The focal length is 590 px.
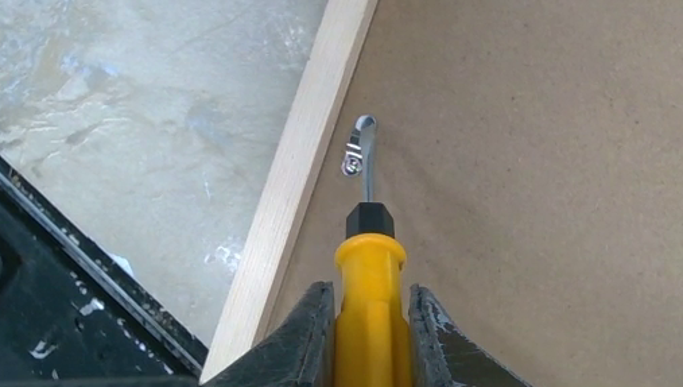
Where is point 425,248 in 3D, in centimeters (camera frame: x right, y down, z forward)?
(3.0, 2.0, 20.7)

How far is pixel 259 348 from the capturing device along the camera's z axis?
101mm

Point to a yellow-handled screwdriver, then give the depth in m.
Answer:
[368,380], 0.115 m

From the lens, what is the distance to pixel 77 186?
257mm

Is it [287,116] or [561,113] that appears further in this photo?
[287,116]

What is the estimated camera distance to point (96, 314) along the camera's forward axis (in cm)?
25.6

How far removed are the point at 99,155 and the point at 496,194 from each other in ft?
0.546

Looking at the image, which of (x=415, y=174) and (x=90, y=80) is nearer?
(x=415, y=174)

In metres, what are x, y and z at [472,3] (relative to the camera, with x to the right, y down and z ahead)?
(0.047, -0.068, 0.207)

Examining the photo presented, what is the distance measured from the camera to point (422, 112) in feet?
0.687

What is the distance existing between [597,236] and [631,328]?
3.2cm

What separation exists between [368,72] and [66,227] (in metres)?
0.148

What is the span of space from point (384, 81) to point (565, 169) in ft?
0.234

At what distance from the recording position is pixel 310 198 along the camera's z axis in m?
0.220

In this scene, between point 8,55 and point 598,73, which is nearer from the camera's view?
point 598,73

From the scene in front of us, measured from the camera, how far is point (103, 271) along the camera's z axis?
0.841 feet

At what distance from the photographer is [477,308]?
201mm

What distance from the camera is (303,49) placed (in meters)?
0.235
